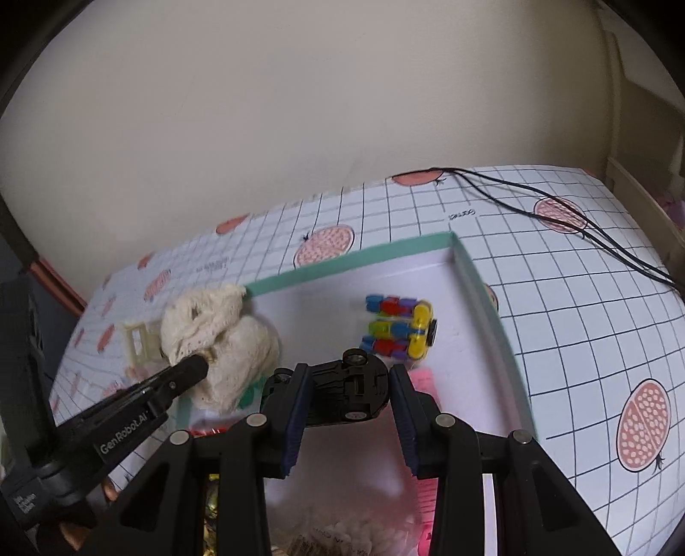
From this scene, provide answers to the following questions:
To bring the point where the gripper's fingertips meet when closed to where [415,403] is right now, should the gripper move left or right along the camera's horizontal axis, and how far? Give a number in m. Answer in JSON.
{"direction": "right", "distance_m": 0.023}

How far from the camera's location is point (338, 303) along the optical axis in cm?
21.2

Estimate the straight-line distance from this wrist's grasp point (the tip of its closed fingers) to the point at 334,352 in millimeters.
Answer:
58

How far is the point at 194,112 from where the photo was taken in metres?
0.281

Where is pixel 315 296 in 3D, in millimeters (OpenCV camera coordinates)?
(-27, -5, 225)

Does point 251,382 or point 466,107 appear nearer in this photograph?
point 251,382

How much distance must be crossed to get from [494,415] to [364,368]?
8.7cm

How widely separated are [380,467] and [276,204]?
39.9 cm

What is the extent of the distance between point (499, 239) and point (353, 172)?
239 millimetres

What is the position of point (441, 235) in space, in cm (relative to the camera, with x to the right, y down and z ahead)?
(7.2, -5.1, 18.6)

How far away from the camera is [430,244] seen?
7.62 inches

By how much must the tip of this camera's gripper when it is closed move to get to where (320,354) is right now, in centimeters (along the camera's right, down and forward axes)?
(-2.0, 0.1, 6.0)

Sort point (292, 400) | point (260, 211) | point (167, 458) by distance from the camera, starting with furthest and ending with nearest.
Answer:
point (260, 211)
point (292, 400)
point (167, 458)

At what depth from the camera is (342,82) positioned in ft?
0.823

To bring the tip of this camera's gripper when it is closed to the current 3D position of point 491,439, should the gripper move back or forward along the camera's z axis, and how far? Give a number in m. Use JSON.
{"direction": "back", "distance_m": 0.062}

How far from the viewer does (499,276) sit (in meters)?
0.182

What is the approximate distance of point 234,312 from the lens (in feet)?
0.616

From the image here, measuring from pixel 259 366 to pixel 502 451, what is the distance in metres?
0.159

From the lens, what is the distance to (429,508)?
0.291 ft

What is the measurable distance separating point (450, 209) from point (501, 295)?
11.7 centimetres

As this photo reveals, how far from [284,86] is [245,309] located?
29.7 centimetres

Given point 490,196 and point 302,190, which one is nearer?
point 490,196

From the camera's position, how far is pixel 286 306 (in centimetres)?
22.9

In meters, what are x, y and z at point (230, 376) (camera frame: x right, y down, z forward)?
(-0.079, 0.050, 0.161)

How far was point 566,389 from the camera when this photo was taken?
0.382ft

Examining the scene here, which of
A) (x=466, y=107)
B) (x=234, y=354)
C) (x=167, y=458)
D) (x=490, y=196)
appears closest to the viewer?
(x=167, y=458)

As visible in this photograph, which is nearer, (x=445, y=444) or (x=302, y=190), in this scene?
(x=445, y=444)
